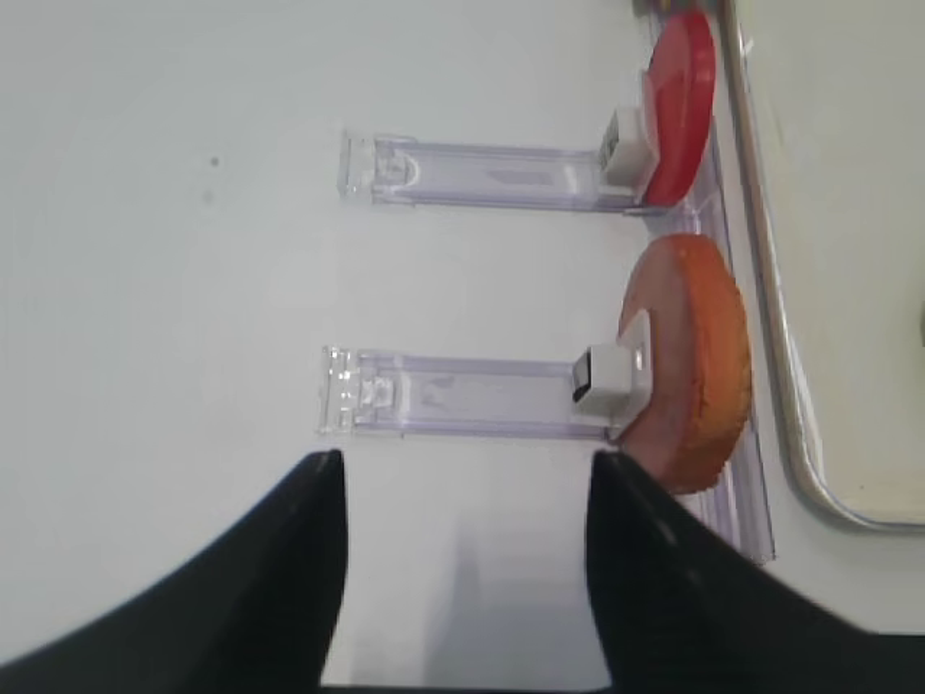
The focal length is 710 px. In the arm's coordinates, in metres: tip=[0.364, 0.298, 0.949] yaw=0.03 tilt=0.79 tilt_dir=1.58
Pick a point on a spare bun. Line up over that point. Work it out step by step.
Spare bun: at (695, 363)
Going straight down, the gripper lands at: (455, 562)
Error right in the picture ≈ 0.074 m
Error up in the picture ≈ 0.051 m
Picture right, in the arm's axes = (cos(yaw), sin(yaw)) = (cos(0.03), sin(0.03)) = (1.000, 0.030)
Picture up, in the arm's axes = (-sin(yaw), cos(yaw)) = (-0.030, 1.000)
Move = error right × picture right + error up × picture up = 0.074 × (1.000, 0.030) + 0.051 × (-0.030, 1.000) = (0.072, 0.053) m
Goal = tip + move = (0.364, 0.298) + (0.072, 0.053) = (0.436, 0.351) m
Length of the move = √(0.072² + 0.053²) = 0.089 m
Lined up to begin with (within 0.02 m)? 0.089 ≥ 0.02, so no
